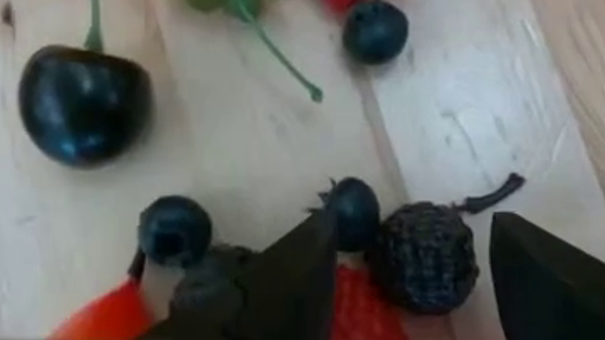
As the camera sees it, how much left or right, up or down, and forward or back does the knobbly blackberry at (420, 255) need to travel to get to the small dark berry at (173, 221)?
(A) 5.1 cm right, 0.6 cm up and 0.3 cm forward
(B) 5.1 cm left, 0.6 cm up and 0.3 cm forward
B
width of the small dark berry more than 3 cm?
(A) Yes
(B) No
B
